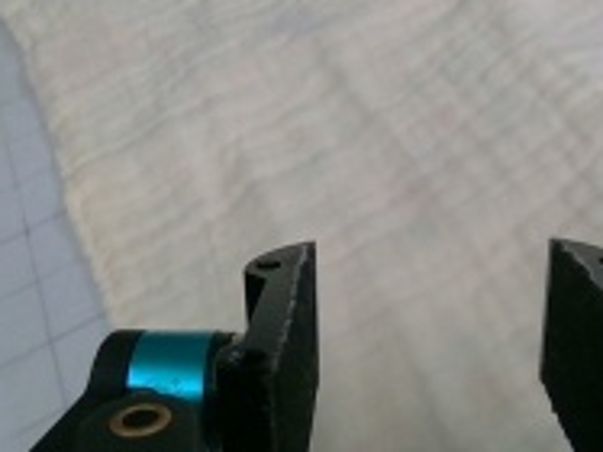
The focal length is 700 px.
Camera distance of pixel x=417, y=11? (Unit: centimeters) 22 centimeters
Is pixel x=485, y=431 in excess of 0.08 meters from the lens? Yes
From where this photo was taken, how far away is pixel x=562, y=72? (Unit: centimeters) 19 centimeters
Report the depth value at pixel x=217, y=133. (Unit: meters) 0.21 meters
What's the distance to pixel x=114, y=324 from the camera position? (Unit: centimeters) 17 centimeters
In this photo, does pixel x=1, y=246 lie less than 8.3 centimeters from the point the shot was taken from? No
